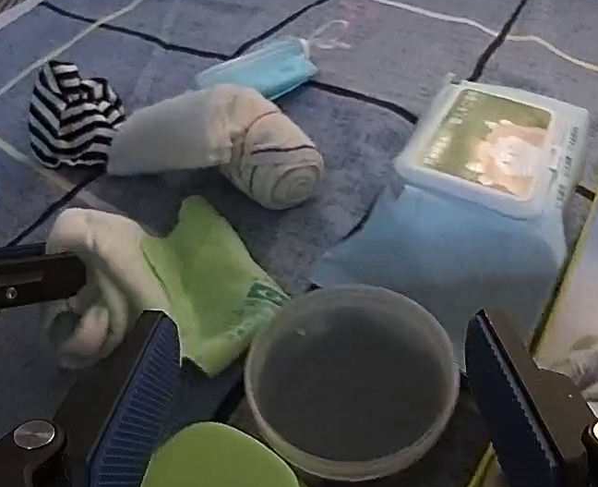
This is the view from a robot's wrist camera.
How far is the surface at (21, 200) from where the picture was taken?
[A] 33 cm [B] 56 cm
A

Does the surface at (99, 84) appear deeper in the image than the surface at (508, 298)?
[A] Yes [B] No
A

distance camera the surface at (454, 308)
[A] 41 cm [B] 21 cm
B

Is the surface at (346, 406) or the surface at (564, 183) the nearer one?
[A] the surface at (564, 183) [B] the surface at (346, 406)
B

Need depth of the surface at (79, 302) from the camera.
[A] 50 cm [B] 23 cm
B

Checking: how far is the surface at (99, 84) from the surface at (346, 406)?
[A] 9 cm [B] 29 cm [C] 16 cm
B

